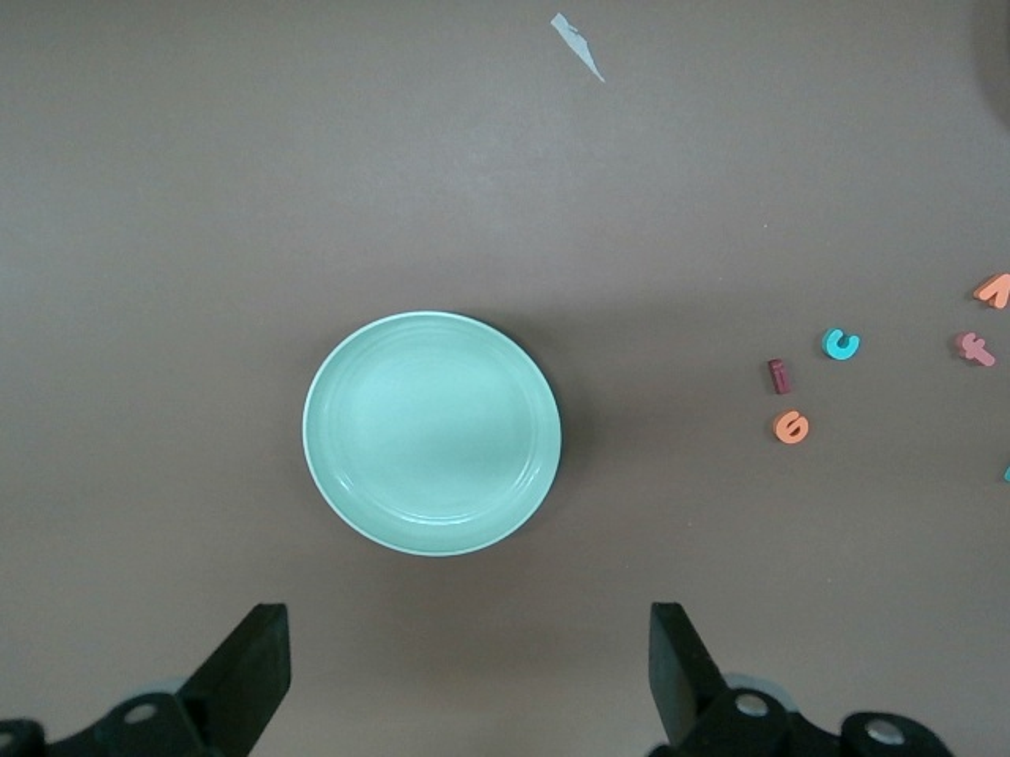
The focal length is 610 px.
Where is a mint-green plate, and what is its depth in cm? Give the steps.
Pixel: (433, 425)
Edge pixels: (303, 434), (561, 434)
Span in pixels = 561 - 303 = 258 px
Physical span: about 19.7 cm
Distance from the camera = focal length * physical span / span in pixels = 610 * 19.7 / 258 = 46.6 cm
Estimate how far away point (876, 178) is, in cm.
44.2
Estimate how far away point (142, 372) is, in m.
0.483
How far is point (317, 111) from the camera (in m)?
0.435
